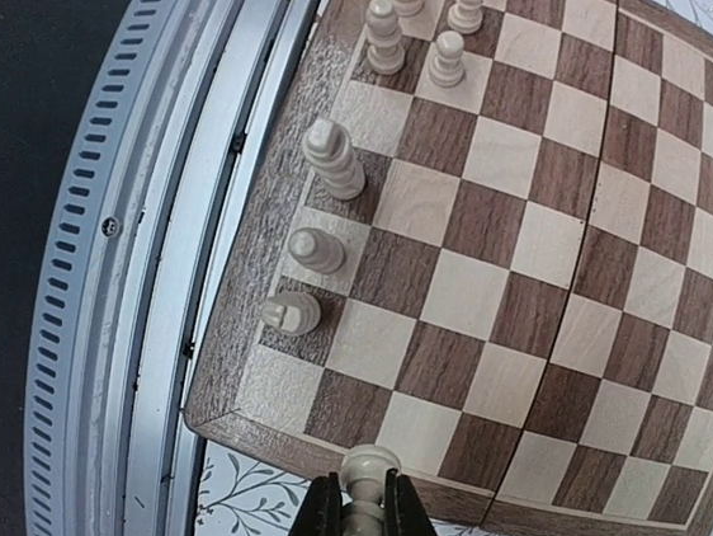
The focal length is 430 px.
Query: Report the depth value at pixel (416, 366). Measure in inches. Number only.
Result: 6.7
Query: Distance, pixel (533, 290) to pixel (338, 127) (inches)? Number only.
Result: 4.0
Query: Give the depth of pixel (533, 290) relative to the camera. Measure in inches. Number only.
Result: 6.6
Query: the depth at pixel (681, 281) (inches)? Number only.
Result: 6.4
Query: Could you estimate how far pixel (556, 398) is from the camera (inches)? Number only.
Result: 6.5
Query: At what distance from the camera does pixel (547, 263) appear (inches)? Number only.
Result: 6.6
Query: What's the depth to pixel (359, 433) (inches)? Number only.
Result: 6.7
